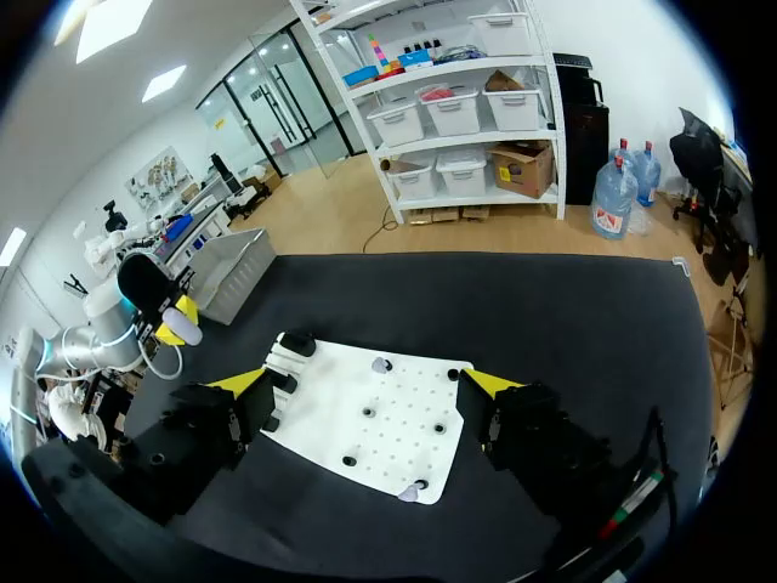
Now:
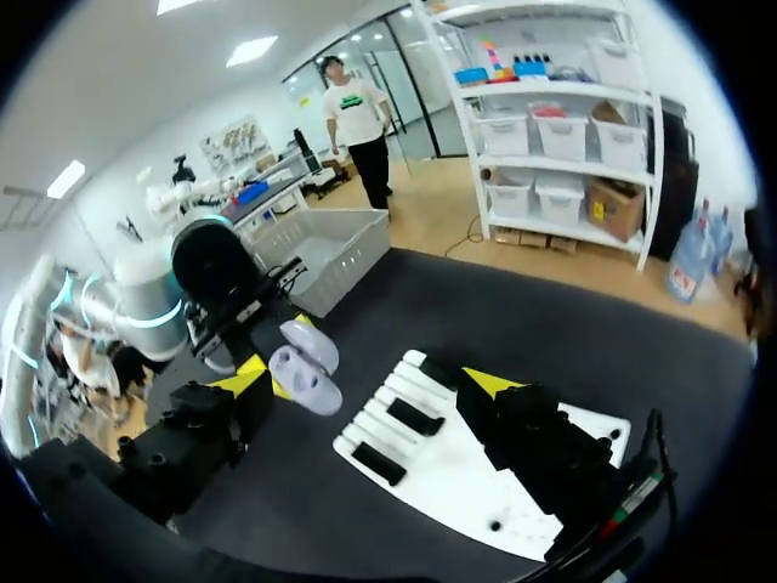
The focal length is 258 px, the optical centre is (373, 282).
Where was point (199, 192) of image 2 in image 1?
[131, 237]
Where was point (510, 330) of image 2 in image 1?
[354, 303]
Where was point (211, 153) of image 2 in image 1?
[138, 193]
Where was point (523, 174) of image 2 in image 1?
[426, 156]
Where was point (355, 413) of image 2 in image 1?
hidden
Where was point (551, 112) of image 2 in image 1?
[440, 94]
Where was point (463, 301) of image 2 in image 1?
[321, 288]
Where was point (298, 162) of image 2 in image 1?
[220, 186]
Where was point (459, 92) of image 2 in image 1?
[349, 94]
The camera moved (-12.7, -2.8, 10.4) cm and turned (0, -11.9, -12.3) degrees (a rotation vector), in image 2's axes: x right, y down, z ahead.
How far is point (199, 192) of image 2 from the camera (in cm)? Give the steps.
Match in image 1: (131, 237)
Lens distortion: too large to triangulate
Depth by eye: about 137.3 cm
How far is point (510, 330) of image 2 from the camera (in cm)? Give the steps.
Match in image 1: (354, 303)
Lens distortion: too large to triangulate
Depth by eye: about 28.9 cm
